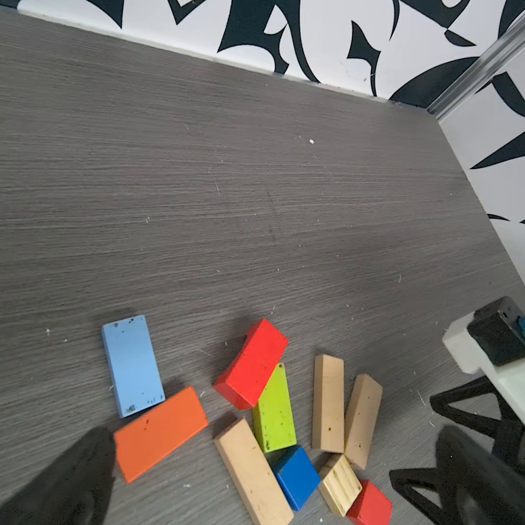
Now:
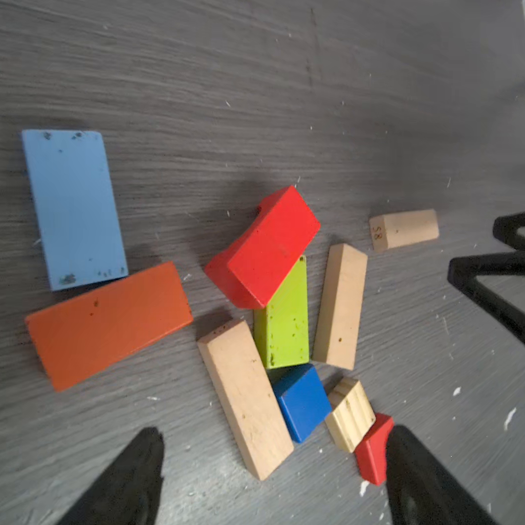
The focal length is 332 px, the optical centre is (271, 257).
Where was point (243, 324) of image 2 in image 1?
[243, 421]
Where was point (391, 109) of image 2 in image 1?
[339, 238]
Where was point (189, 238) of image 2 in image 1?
[201, 366]
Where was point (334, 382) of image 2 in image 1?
[325, 459]
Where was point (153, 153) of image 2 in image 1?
[173, 316]
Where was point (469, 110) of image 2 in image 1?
[408, 218]
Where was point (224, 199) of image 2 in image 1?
[222, 335]
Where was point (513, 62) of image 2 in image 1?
[441, 169]
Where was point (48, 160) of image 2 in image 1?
[116, 338]
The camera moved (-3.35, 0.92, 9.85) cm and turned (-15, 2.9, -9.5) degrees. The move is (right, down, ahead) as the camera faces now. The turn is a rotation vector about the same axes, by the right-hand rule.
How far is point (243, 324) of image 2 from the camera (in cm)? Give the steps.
Same point in image 1: (243, 421)
Lens distortion: small, but non-square pixels can throw off triangulation
Depth ~ 17.4 cm
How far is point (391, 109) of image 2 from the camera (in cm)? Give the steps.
Same point in image 1: (339, 238)
Lens distortion: small, but non-square pixels can throw off triangulation
Depth ~ 30.0 cm
